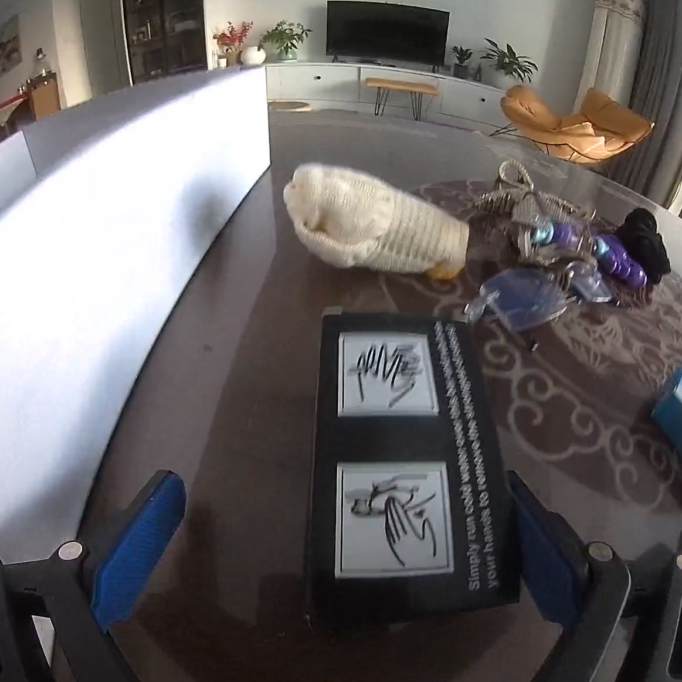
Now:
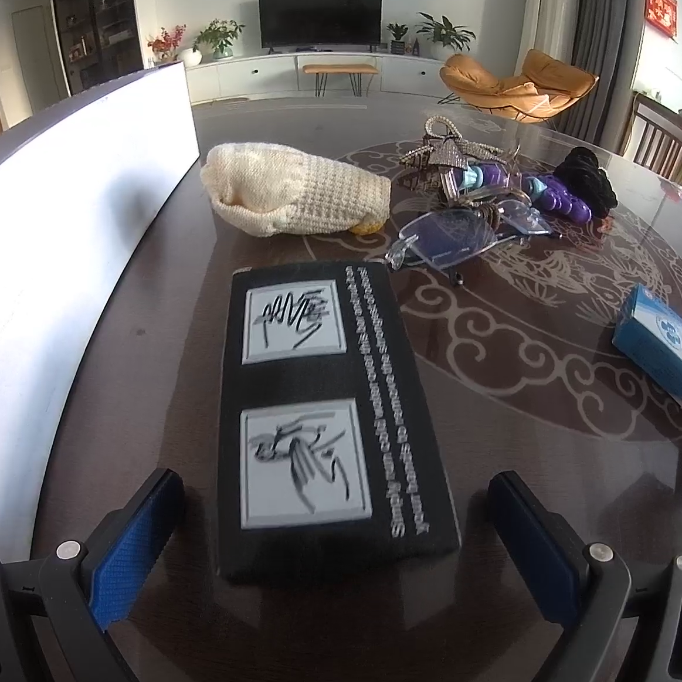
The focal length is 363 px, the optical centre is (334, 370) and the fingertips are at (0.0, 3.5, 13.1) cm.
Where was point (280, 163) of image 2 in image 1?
[369, 198]
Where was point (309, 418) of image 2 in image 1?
[403, 478]
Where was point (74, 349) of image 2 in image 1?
[135, 356]
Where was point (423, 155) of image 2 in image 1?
[495, 201]
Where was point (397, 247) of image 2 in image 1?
[477, 304]
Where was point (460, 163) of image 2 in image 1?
[540, 224]
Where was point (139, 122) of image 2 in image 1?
[217, 126]
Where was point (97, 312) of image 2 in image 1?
[161, 319]
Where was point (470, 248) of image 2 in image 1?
[539, 308]
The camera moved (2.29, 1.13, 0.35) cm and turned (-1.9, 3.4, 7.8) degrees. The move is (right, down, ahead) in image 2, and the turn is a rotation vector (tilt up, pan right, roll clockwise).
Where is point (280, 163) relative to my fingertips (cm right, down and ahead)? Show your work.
Match in image 1: (369, 198)
Lens distortion: too large to triangulate
Depth by eye ≈ 16.1 cm
Right of the camera ≈ -2.7 cm
Down from the camera ≈ -10.5 cm
Offset = (right, down, depth) - fingertips = (-2.7, -10.5, 16.1) - (0.0, 3.5, 13.1) = (-2.7, -14.0, 3.0) cm
Is that point where the fingertips would close? no
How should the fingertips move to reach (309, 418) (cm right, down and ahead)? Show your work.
Match in image 1: (403, 478)
Lens distortion: small
With the camera's turn undone = (403, 478) rotated by (1.9, -3.4, -7.8) degrees = (393, 455)
Shift in x = 393 - 309 = 84 px
Pixels from centre = 393 - 334 = 59 px
Depth = (focal length × move right - pixels from centre × move ahead) / shift = (363 × 2.29 - 59 × 0.35) / 84 = (831.27 - 20.65) / 84 = 810.62 / 84 = 9.7 cm
Right of the camera = (x - centre x) × depth / focal length = (309 - 334) × 9.7 / 363 = -0.7 cm
Down from the camera = (y - centre y) × depth / focal length = (418 - 370) × 9.7 / 363 = 1.3 cm
Offset = (right, down, depth) - fingertips = (-0.7, 1.3, 9.7) - (0.0, 3.5, 13.1) = (-0.7, -2.2, -3.4) cm
Is that point where the fingertips would close? no
